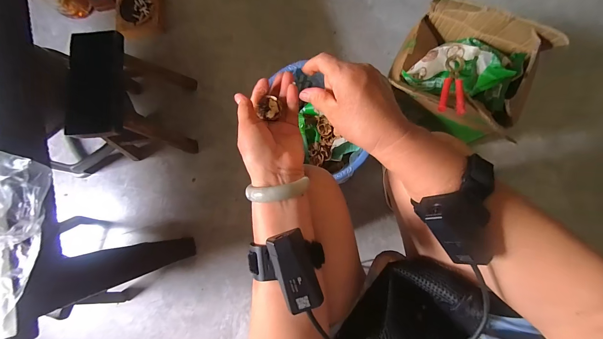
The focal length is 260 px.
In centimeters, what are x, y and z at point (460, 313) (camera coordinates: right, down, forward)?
(16.1, 14.5, 26.4)

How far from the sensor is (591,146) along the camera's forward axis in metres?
0.767

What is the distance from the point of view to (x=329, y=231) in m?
0.315

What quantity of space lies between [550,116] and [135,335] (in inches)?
57.81

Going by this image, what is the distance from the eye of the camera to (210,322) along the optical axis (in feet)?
2.686

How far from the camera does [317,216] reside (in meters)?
0.306

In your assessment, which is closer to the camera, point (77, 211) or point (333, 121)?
point (333, 121)

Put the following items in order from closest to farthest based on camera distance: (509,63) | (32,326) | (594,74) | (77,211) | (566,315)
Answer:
(566,315), (32,326), (509,63), (594,74), (77,211)

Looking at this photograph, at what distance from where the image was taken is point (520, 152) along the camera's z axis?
0.815 metres

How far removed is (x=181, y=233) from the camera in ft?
2.824

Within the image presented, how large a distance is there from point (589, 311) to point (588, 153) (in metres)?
0.844

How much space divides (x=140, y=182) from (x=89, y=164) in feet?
0.563

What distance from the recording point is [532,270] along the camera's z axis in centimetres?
22.4

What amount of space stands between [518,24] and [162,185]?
1052 mm

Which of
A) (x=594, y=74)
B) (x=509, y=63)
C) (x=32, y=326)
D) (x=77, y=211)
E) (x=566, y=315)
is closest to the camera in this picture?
(x=566, y=315)

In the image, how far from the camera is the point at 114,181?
0.922 metres

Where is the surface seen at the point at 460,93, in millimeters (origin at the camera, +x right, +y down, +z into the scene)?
(295, -140, 486)

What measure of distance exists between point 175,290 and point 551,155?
124.9 centimetres

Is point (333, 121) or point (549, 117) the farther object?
point (549, 117)

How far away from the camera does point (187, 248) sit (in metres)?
0.814

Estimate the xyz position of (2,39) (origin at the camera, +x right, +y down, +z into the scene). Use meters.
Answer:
(-0.513, -0.223, 0.450)

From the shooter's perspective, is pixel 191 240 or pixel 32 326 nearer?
pixel 32 326

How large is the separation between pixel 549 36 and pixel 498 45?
3.79 inches
